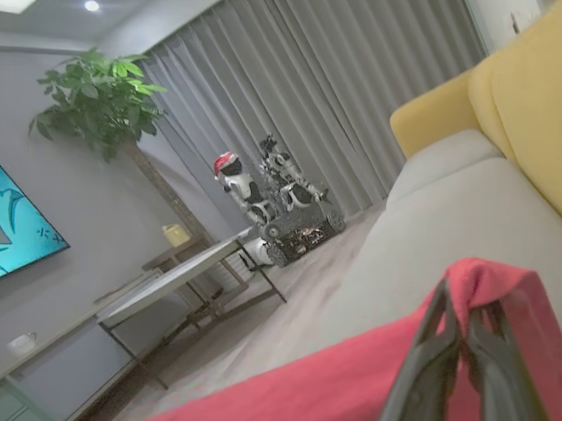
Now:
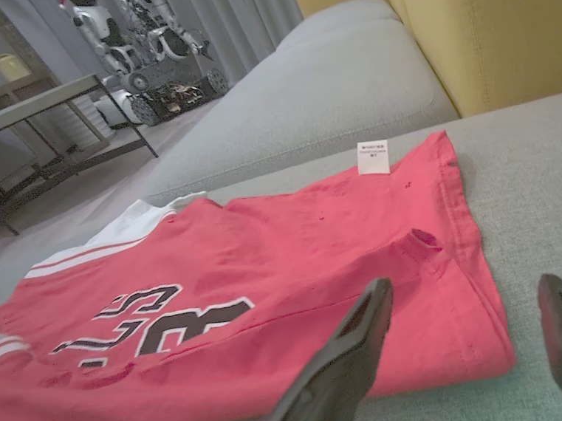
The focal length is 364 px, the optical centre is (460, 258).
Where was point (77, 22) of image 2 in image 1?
[227, 189]
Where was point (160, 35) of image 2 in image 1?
[290, 190]
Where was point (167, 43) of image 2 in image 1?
[295, 196]
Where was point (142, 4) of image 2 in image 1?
[276, 167]
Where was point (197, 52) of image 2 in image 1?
[319, 198]
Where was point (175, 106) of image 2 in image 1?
[301, 247]
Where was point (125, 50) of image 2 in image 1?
[262, 205]
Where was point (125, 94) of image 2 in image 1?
[261, 242]
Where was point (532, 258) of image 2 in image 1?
out of view
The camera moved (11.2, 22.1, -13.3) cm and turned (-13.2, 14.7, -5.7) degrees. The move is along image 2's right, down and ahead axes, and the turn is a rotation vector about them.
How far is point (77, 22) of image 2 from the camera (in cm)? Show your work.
Match in image 1: (227, 189)
Lens distortion: too large to triangulate
Estimated depth ~ 247.0 cm
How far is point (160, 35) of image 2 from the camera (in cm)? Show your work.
Match in image 1: (290, 190)
Lens distortion: too large to triangulate
Estimated depth ~ 254.2 cm
